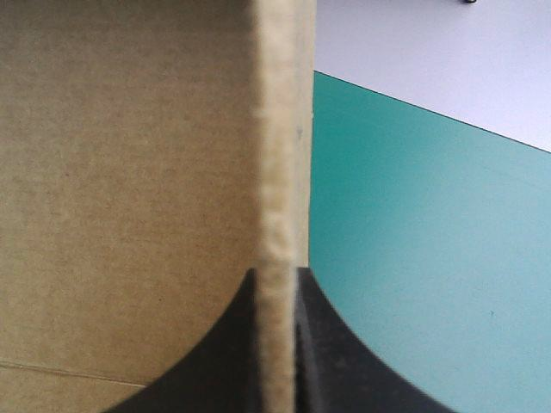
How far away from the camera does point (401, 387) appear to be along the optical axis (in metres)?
0.067

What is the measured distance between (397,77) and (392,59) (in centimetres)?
3.7

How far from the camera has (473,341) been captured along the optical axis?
0.413m

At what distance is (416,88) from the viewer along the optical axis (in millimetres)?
589

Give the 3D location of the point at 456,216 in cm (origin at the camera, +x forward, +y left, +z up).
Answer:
(48.9, -20.8, -3.4)

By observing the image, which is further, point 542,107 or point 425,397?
point 542,107

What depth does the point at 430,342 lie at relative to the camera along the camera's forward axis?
420 mm

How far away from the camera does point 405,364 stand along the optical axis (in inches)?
16.30

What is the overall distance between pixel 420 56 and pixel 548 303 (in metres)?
0.367

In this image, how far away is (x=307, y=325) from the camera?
0.287 ft

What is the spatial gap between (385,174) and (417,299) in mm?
165

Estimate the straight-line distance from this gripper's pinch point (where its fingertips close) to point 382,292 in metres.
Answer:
0.364

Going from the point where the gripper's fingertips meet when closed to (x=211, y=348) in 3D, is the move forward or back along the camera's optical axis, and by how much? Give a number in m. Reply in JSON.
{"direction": "back", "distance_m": 0.044}

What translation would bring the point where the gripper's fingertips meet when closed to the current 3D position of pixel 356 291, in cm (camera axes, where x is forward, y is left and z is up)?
(34.2, -8.8, -8.2)

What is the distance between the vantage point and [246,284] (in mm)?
106

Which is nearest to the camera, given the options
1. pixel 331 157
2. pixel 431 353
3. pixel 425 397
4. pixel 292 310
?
pixel 425 397

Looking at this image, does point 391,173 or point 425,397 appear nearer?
point 425,397

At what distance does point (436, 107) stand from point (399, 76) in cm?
7.5

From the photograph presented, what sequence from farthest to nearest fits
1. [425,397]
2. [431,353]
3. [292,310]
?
[431,353] > [292,310] > [425,397]

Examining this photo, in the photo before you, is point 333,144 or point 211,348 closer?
point 211,348

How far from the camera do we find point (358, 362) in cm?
7.5

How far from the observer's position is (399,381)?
6.9 cm

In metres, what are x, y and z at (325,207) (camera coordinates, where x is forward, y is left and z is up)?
(0.532, -0.064, -0.027)

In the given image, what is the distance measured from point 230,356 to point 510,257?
45.5 cm

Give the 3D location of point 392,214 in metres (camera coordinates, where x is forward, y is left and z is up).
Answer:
(0.507, -0.140, -0.034)

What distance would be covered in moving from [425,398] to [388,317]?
1.322 feet

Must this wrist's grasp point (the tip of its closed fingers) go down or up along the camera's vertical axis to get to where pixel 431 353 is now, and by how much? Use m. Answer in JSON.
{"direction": "down", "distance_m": 0.129}
